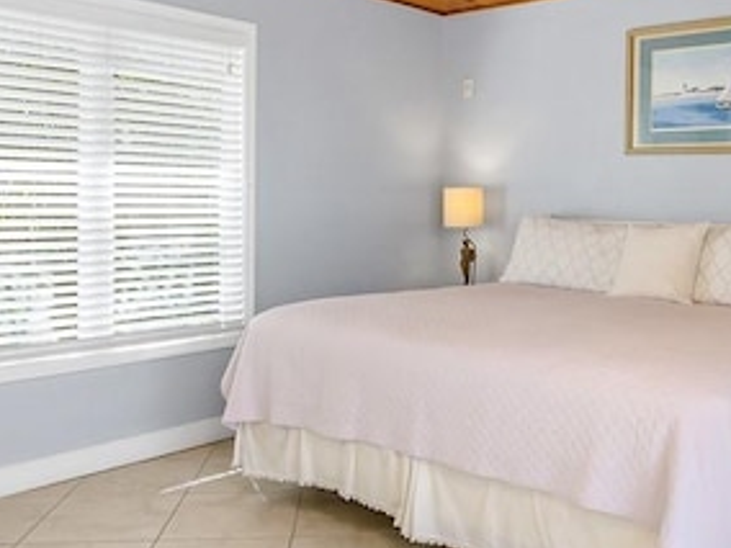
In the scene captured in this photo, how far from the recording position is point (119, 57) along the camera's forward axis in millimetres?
3643

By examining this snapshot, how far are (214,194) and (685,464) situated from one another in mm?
2696

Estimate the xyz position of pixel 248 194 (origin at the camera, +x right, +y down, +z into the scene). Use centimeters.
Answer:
(-56, -41, 414)

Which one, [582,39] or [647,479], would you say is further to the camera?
[582,39]

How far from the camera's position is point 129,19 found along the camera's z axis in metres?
3.64

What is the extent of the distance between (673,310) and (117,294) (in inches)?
94.7

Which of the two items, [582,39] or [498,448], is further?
[582,39]

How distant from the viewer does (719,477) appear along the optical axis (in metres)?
2.01

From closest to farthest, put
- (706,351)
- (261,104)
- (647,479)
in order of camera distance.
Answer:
(647,479)
(706,351)
(261,104)

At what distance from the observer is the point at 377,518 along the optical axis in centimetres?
317

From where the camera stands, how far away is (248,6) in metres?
4.06

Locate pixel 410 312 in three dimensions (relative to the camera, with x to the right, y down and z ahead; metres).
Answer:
(0.19, 0.14, 3.26)

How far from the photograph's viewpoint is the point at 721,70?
381cm

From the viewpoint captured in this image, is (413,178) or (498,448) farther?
(413,178)

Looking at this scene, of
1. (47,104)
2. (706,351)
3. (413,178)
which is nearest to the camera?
(706,351)

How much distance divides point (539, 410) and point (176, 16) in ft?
8.31

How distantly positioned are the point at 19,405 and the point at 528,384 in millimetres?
2169

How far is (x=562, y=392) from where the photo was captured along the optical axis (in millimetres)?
2298

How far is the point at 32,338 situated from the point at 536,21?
3.07m

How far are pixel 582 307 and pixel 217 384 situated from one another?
71.9 inches

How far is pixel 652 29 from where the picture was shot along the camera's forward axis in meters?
4.03

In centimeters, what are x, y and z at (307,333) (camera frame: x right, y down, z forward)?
(-20, 21, 311)

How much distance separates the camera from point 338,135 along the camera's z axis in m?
4.53
